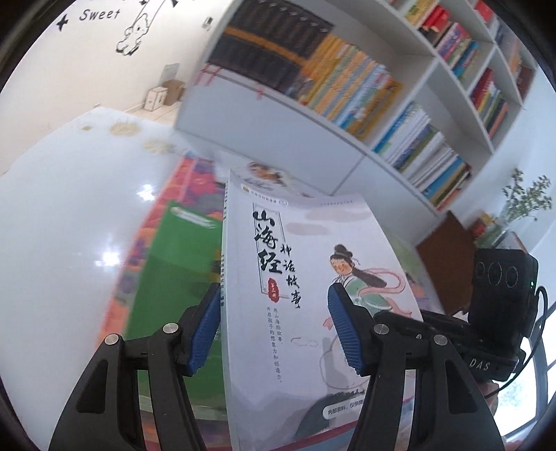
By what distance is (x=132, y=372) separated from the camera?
0.054m

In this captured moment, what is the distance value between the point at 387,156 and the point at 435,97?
0.386 metres

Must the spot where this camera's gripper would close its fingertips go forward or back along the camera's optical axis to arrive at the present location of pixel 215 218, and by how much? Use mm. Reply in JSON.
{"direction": "forward", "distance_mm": 181}

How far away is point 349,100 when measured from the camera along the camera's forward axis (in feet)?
1.552

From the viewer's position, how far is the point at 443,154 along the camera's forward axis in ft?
1.829

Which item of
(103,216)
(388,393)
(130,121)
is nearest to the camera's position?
(388,393)

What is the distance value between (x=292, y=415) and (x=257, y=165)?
512mm

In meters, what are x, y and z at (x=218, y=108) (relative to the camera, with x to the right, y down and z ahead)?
(-0.139, -0.297, 0.439)

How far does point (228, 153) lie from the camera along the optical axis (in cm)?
48.7

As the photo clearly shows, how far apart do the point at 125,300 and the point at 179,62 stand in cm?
328.8

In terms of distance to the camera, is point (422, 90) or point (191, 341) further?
point (422, 90)

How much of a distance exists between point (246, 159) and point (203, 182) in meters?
0.199

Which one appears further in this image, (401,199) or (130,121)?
(401,199)

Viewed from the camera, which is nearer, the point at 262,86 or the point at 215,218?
the point at 215,218

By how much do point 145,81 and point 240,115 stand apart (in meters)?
2.276

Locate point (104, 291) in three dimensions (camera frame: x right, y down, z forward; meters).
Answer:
(-0.184, 0.065, 0.168)

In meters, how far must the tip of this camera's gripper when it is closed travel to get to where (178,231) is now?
0.182

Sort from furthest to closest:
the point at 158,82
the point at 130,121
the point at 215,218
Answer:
the point at 158,82, the point at 130,121, the point at 215,218

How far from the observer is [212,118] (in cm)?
45.8

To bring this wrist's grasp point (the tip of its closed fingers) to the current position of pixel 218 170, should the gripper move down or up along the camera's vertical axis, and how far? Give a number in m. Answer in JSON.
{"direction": "up", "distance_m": 0.157}

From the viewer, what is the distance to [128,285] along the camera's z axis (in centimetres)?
18.7

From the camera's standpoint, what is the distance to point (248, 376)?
91mm

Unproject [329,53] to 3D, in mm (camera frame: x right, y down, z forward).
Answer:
(132, -444, 383)

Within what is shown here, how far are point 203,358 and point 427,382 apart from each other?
0.085 metres

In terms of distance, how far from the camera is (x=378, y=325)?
0.246 ft

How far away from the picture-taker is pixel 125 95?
1.413 meters

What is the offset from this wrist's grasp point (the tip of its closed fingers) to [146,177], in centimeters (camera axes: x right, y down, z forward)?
(-22.1, -12.7, 17.8)
